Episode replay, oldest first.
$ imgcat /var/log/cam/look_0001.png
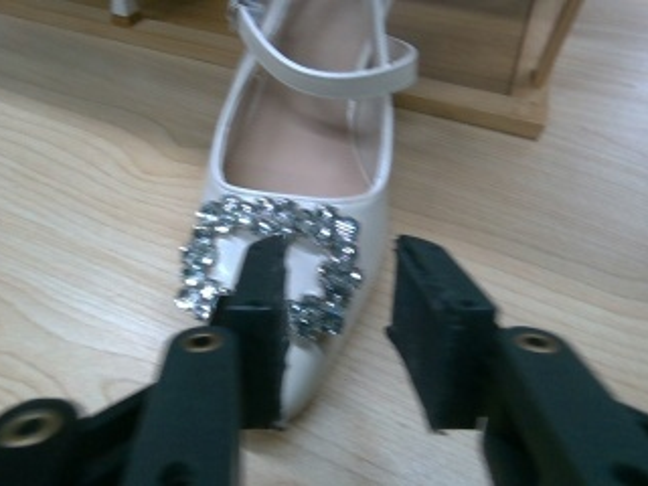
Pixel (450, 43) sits 29 cm from the camera.
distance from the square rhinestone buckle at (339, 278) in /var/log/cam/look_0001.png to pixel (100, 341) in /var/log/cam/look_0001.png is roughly 9 cm
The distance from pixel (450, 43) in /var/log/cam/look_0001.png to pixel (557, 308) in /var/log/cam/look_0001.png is 19 cm.
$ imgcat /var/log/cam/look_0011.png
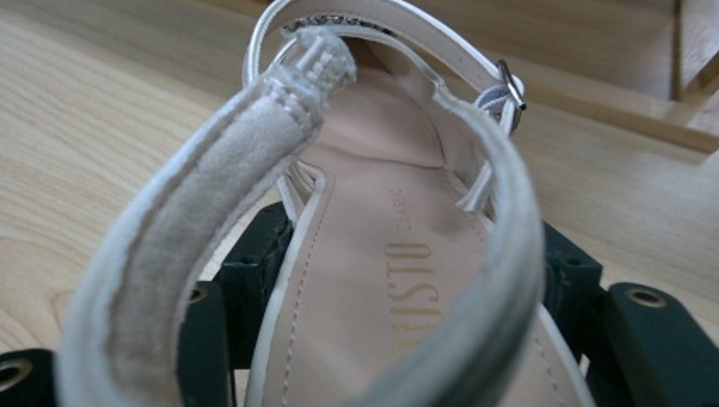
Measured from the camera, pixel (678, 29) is 23 cm away.
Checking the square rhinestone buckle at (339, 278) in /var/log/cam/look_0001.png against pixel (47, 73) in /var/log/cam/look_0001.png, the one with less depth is the square rhinestone buckle at (339, 278) in /var/log/cam/look_0001.png.
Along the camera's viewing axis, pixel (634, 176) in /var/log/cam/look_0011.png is 17 cm out.
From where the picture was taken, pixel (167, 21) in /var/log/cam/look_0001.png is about 30 cm away.
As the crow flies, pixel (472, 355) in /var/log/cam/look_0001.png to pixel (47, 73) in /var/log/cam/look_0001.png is 30 cm.
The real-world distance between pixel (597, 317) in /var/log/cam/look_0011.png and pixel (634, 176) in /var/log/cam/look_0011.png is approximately 13 cm.
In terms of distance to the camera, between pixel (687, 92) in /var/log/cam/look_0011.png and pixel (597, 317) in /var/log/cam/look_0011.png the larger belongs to pixel (687, 92) in /var/log/cam/look_0011.png.
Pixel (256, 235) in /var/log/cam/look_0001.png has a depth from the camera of 13 cm.
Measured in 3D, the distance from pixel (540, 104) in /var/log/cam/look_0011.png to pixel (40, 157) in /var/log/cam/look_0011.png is 25 cm.
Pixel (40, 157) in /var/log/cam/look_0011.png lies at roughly 17 cm from the camera.
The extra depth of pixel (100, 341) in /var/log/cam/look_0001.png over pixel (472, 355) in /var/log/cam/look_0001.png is 8 cm.
